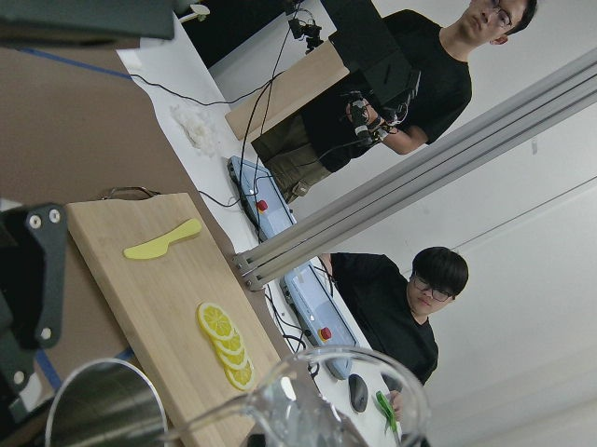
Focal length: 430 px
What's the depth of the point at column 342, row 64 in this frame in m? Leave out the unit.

1.25

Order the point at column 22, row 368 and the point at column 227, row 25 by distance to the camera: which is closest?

point at column 22, row 368

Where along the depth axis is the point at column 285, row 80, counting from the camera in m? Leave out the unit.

1.29

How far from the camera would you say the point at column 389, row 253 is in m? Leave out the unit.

2.60

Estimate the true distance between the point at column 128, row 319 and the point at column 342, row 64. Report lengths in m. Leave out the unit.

1.02

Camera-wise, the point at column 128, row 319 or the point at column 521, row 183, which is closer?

point at column 128, row 319

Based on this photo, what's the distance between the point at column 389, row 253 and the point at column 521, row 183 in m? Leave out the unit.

0.82

